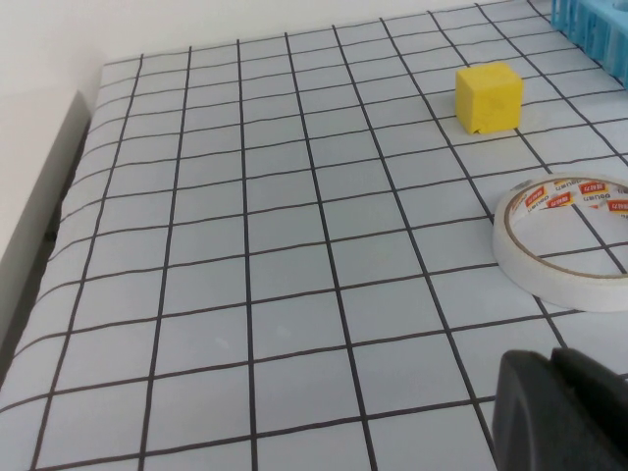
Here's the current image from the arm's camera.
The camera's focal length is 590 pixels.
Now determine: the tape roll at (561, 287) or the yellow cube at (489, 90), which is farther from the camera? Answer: the yellow cube
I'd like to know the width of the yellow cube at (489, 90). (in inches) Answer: 2 inches
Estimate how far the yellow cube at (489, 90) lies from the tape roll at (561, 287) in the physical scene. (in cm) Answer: 18 centimetres
